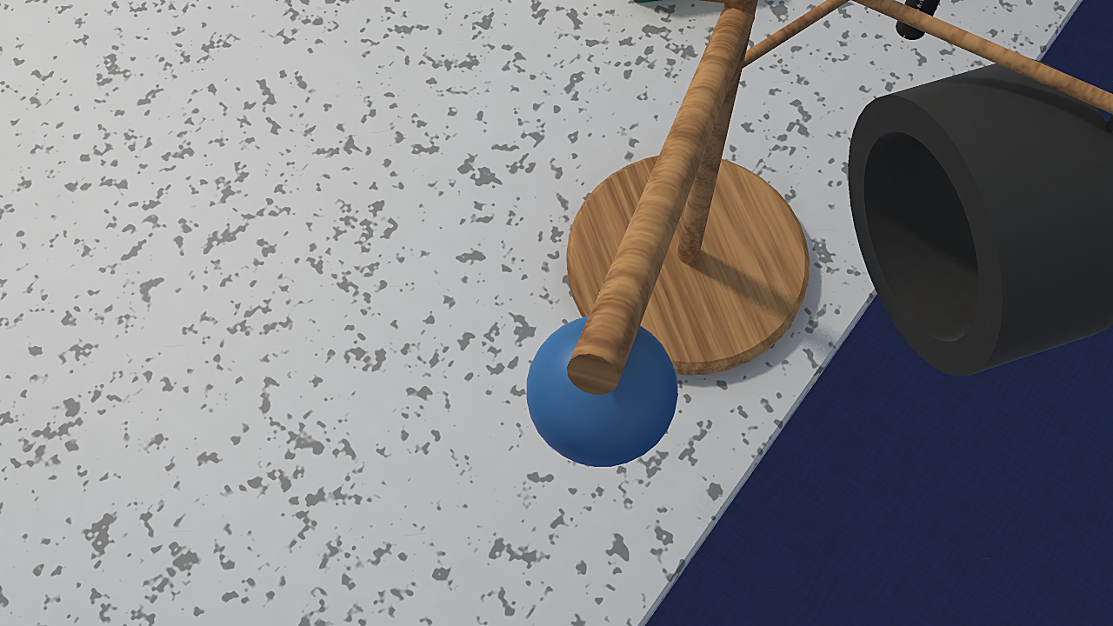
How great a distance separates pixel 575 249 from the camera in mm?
584

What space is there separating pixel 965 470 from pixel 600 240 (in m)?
0.758

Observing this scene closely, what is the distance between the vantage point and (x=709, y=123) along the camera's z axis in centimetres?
33.3

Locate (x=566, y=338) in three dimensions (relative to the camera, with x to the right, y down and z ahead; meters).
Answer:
(0.003, 0.006, 0.273)

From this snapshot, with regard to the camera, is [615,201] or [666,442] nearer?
[666,442]

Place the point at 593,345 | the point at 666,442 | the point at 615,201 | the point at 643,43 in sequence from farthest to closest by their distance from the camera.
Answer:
the point at 643,43, the point at 615,201, the point at 666,442, the point at 593,345

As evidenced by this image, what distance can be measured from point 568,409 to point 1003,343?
0.163 m

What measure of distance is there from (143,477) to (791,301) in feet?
1.142

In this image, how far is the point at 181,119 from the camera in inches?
25.14

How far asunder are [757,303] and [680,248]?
50 mm

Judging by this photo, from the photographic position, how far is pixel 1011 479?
46.16 inches

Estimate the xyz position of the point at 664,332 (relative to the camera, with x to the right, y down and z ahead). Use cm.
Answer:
(5.7, 1.0, 56.3)

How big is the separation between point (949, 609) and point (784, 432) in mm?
246

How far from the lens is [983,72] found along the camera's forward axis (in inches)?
14.21

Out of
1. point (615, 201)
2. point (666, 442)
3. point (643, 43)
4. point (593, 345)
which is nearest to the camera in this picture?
point (593, 345)

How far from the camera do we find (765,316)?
1.856 ft

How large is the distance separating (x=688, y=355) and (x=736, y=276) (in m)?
0.053

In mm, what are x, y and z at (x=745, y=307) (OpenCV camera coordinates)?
(100, -3, 568)

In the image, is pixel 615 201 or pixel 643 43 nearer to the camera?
pixel 615 201

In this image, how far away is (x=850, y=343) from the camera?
124.0 cm

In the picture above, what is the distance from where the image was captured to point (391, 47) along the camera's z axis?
0.657 m

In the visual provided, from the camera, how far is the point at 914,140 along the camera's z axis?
1.298ft
